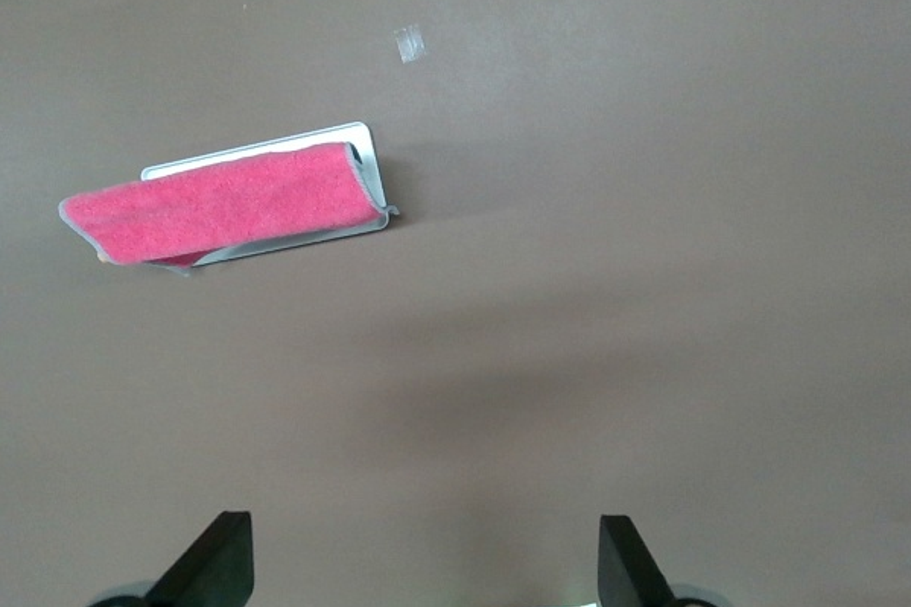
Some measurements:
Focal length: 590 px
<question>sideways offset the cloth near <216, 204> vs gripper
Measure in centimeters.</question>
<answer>Roughly 19.0 centimeters to the left for the cloth near <216, 204>.</answer>
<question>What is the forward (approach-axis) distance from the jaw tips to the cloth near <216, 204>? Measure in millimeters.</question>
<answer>318 millimeters from the fingertips.</answer>
